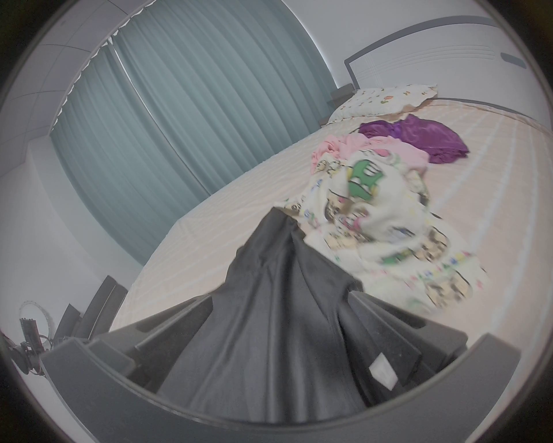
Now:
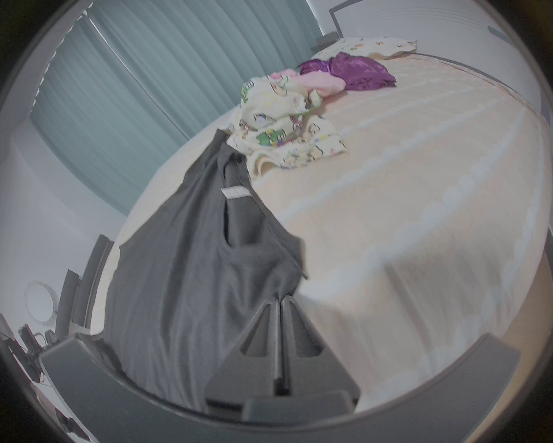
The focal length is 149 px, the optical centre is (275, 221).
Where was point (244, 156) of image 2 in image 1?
[361, 285]
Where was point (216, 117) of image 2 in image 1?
[240, 174]
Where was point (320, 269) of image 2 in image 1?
out of view
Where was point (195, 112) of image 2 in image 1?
[218, 167]
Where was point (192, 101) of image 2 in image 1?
[215, 155]
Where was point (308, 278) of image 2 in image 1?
out of view
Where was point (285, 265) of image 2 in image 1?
out of view
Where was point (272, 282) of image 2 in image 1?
out of view
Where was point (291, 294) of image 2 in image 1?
out of view
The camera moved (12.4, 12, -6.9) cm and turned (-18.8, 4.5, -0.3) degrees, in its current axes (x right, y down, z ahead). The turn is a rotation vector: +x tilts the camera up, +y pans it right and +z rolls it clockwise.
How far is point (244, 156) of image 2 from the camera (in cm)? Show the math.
Match in image 1: (361, 285)
Lens distortion: too large to triangulate
Depth ≈ 22.0 cm
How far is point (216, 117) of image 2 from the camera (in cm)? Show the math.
Match in image 1: (240, 174)
Lens distortion: too large to triangulate
Depth ≈ 123.8 cm
